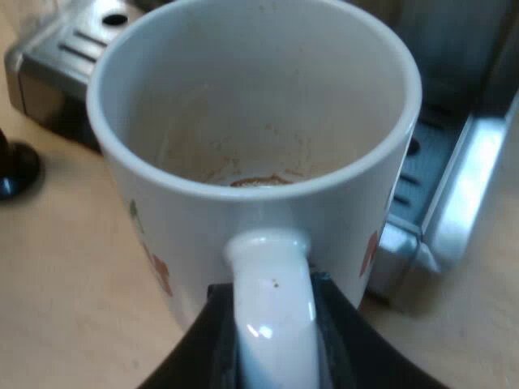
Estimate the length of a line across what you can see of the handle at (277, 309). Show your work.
Physical span ≈ 1.5 cm
Edges: (234, 313), (314, 306)
Apparent span = √((314 - 234)² + (313 - 306)²) = 80 px
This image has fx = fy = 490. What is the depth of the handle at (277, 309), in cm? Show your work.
Depth = focal length · physical span / apparent span = 490 · 1.5 / 80 = 9.2 cm
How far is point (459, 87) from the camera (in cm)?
32.6
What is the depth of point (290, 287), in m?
0.097
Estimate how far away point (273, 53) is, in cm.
15.9
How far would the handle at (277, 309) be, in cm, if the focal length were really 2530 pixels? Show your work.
Depth = focal length · physical span / apparent span = 2530 · 1.5 / 80 = 47.4 cm
